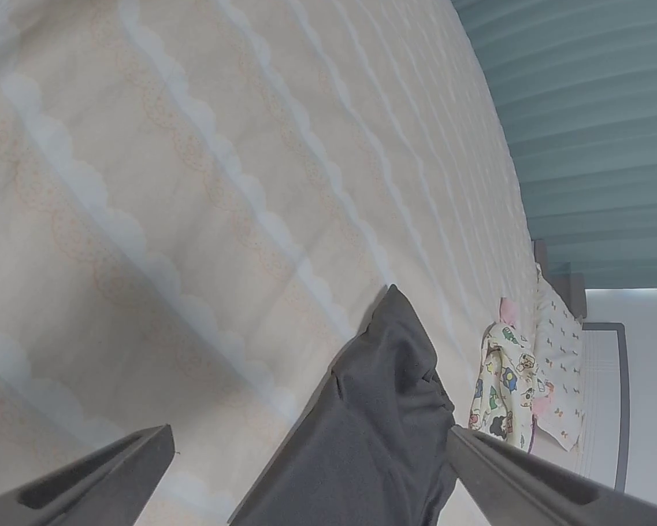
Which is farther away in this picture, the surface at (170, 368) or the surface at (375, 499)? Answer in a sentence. That would be the surface at (375, 499).
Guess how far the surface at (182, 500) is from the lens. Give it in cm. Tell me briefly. Somewhere near 12.2 cm.
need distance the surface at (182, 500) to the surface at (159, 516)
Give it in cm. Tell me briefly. approx 1.6 cm
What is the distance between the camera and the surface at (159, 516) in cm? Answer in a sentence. The surface at (159, 516) sits about 11.1 cm away.
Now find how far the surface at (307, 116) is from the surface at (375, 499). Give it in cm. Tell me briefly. About 34.4 cm, straight-line.
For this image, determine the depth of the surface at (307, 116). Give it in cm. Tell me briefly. 22.3 cm or so.
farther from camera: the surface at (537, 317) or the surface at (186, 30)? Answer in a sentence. The more distant is the surface at (537, 317).
